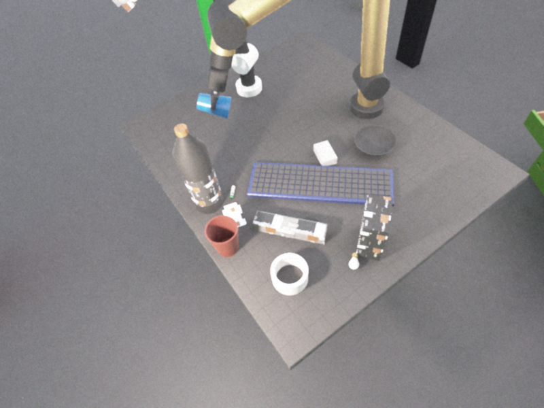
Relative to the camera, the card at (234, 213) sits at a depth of 1.12 m.
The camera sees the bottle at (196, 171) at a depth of 0.96 m.
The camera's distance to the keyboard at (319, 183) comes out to 1.14 m.
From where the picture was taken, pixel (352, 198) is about 1.09 m away.
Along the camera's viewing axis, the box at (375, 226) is 0.88 m out.
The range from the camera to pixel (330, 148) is 1.19 m.
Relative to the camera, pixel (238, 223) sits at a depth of 1.09 m.
